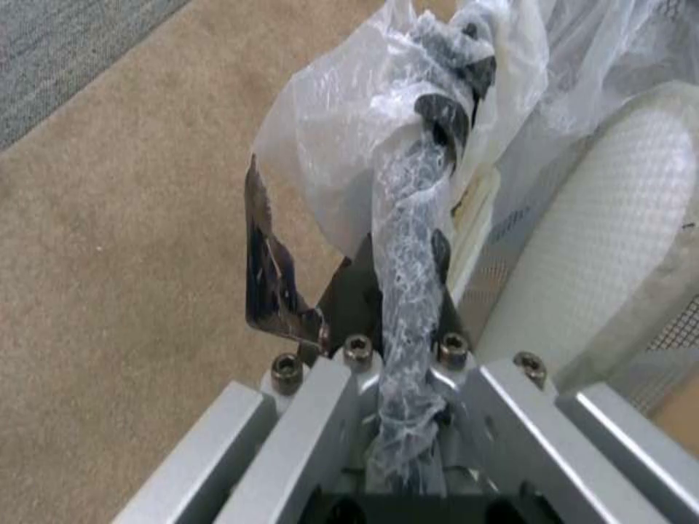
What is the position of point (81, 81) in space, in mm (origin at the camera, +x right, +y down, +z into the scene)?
(-360, -186, 473)

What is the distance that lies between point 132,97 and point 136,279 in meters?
0.211

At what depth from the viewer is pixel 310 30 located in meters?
0.615

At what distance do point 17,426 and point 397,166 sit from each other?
40.1 cm

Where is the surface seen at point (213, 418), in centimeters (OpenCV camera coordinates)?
(-2.9, 2.5, 7.6)

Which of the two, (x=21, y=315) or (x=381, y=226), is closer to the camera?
(x=381, y=226)

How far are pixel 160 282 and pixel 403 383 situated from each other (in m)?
0.376

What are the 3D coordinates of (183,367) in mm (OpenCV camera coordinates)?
(-173, 81, 372)

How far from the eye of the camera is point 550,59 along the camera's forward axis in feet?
0.518

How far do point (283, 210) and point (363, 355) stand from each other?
387 mm

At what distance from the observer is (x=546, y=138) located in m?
0.162

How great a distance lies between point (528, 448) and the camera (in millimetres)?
74

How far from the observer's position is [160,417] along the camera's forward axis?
35.0 centimetres

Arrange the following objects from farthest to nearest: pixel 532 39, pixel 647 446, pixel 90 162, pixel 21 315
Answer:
pixel 90 162 → pixel 21 315 → pixel 532 39 → pixel 647 446

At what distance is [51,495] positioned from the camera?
0.309 meters

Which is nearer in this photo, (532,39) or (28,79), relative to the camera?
(532,39)

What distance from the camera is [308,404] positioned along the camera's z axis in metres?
0.079

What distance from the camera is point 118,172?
43.3 centimetres

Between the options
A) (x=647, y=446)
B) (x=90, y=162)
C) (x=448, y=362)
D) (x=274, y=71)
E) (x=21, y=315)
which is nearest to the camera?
(x=647, y=446)

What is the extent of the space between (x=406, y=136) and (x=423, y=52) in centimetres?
2.5

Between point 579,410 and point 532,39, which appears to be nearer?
point 579,410

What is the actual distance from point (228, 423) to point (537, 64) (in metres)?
0.150

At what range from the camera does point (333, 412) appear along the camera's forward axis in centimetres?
7.9
